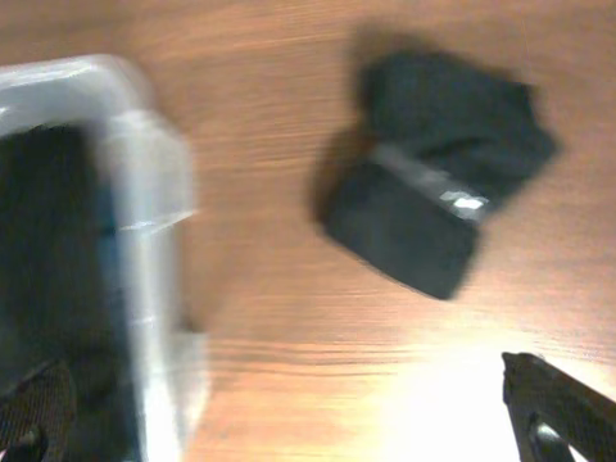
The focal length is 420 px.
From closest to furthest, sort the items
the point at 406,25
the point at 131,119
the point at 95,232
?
the point at 131,119
the point at 95,232
the point at 406,25

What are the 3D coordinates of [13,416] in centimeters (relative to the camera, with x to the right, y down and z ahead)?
(-5.2, 3.3, 6.8)

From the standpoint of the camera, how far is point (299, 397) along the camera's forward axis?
0.35m

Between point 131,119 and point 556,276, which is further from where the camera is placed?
point 556,276

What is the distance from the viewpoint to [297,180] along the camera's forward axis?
0.34m

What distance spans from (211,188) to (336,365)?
7.14 inches

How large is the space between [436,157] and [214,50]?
0.647 feet

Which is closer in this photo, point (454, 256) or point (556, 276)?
point (454, 256)

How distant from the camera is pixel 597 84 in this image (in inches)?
12.76

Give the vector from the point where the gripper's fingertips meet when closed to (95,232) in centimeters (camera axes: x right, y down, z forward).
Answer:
(-11.7, -3.3, 14.2)

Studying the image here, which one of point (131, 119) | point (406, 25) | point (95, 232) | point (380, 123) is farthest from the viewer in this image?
point (406, 25)

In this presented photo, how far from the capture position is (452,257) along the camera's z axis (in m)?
0.30

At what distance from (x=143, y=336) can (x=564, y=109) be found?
0.33 m

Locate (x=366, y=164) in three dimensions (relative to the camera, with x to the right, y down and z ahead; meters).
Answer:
(0.040, -0.047, 0.299)

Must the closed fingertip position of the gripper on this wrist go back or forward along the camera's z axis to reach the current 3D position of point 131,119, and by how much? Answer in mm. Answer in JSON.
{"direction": "forward", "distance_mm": 112}

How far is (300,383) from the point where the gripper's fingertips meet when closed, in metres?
0.28

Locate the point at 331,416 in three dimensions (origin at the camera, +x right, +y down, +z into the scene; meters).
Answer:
(0.019, 0.156, 0.354)

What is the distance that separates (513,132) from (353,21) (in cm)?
14.7

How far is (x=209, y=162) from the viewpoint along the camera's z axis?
34.3cm

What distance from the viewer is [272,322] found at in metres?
0.35

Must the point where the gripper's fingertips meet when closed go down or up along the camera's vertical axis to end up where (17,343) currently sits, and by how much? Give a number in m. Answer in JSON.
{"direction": "down", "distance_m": 0.035}

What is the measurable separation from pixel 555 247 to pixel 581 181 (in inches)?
2.07

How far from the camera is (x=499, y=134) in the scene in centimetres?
28.8

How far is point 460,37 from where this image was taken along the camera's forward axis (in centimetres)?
32.6

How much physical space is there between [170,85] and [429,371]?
31.9 centimetres

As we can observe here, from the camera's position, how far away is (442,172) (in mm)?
284

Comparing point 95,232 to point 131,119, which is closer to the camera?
point 131,119
